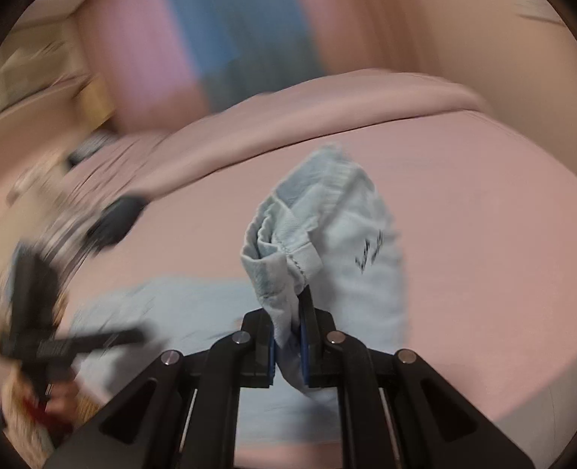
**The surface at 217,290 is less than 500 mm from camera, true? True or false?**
True.

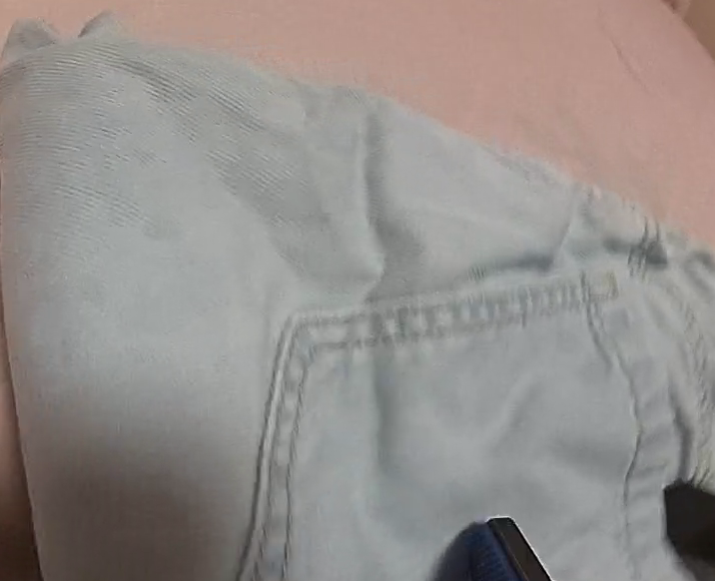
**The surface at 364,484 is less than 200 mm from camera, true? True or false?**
True.

